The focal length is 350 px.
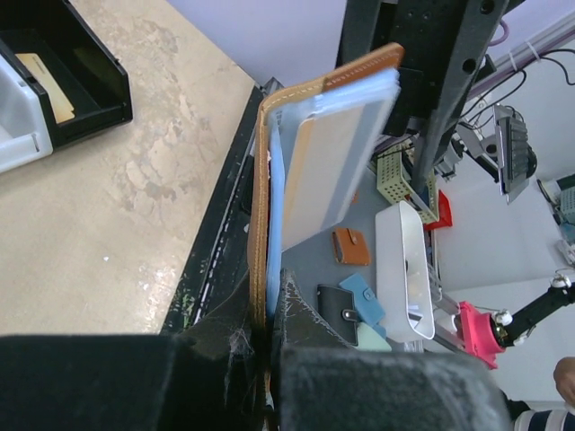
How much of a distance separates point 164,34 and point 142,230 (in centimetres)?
39.9

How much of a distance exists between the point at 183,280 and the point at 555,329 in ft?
7.666

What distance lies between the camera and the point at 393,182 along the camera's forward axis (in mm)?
945

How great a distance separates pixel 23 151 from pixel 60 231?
93 mm

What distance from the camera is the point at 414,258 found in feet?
2.846

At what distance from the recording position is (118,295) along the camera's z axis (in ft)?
1.362

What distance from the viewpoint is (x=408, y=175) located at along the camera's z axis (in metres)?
1.063

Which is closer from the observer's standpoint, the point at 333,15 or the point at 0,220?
the point at 0,220

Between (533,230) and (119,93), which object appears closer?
(119,93)

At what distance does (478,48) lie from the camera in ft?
0.661

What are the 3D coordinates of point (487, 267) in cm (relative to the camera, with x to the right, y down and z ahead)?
(151.8, 37.8, 269.3)

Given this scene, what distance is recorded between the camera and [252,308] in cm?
9.6

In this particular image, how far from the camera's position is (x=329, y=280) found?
0.690 m

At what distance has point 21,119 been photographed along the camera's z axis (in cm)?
37.5

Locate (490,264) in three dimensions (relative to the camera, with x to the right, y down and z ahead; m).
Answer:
(1.538, 0.355, 2.680)

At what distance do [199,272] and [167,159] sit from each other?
0.600 ft

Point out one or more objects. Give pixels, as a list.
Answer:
- flat pale panel (334, 162)

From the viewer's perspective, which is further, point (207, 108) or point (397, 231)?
point (397, 231)
